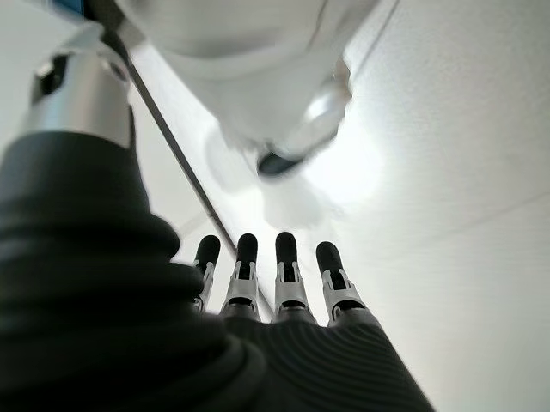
Operator: Work out how far point (x=510, y=366) is from the camera's viewpoint. Answer in metres. Roughly is fine. Answer in a sentence.
Robot: Point (x=510, y=366) sits about 0.63 m away.
Operator: Find the difference in distance from the camera, point (x=193, y=112) versus point (x=184, y=221). Answer in metres. Roughly is fine. Tell me briefly.
Robot: About 0.11 m.
Operator: What's the z-distance of point (x=492, y=92) from the camera? Answer in metres. Roughly is fine. Tell me briefly.
Robot: 0.54 m or so.
Operator: What's the z-distance of point (x=306, y=245) from the camera? Answer in metres. Roughly is fine. Answer in a sentence.
Robot: I'd estimate 0.64 m.
Operator: Point (x=436, y=170) — depth? Answer in metres. Roughly is fine. Answer in a sentence.
Robot: Its depth is about 0.58 m.
Operator: Next, the distance between point (x=492, y=92) and point (x=193, y=112). Answer in metres. Roughly is fine. Tell me briefly.
Robot: Roughly 0.61 m.
Operator: camera to point (x=267, y=234) distance pls
Answer in metres. Roughly is fine. Answer in a sentence.
Robot: The depth is 0.65 m.
